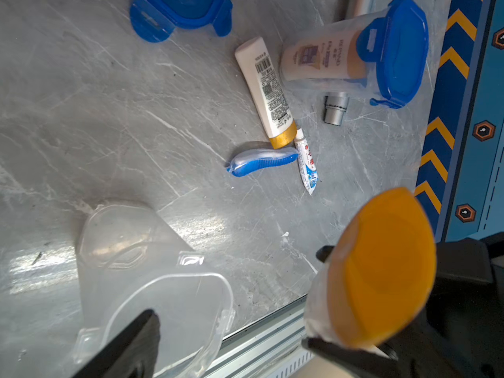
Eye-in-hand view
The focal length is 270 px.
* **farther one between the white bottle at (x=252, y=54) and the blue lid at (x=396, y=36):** white bottle
